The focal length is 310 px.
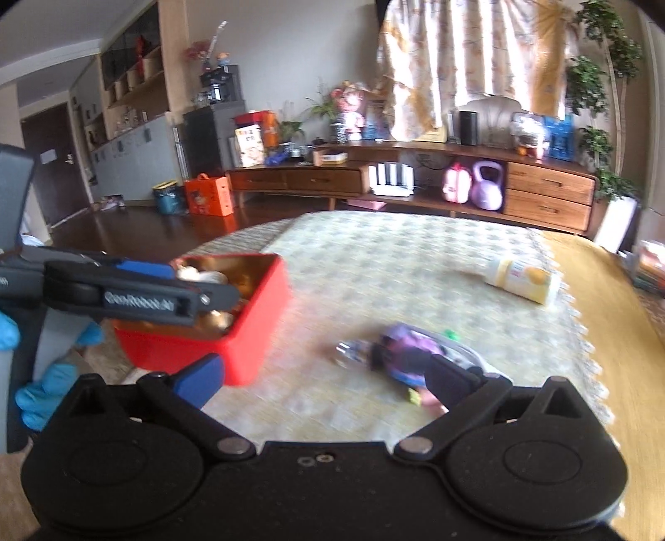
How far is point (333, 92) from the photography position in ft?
5.92

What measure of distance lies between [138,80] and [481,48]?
323.9 centimetres

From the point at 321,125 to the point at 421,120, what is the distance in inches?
29.60

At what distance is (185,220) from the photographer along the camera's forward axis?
2.40 metres

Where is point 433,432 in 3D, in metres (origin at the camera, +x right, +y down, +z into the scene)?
(0.024, 0.033, 0.061)

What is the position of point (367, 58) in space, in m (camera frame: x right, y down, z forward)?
(0.264, -1.448, 1.598)

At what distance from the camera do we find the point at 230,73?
2038 mm

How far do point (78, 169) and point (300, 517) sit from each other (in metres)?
5.94

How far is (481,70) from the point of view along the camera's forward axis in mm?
1233

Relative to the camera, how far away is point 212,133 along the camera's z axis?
6.945 feet

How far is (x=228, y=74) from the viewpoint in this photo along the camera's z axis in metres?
2.03

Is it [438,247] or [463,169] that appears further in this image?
[463,169]

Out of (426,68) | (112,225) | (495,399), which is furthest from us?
(112,225)

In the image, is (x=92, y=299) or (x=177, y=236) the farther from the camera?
(x=177, y=236)

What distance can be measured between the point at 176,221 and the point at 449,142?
87.40 inches

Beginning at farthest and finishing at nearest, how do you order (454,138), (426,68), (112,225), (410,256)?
(112,225) > (454,138) > (426,68) > (410,256)

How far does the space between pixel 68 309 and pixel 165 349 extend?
20.2cm

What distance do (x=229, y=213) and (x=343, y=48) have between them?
59.84 inches

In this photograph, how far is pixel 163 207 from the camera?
8.604ft

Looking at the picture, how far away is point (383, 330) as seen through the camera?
0.36 metres

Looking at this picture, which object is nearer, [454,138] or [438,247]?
[438,247]

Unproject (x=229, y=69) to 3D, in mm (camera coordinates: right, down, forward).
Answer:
(-793, -1764, 2016)

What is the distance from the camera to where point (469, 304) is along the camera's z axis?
1.239ft
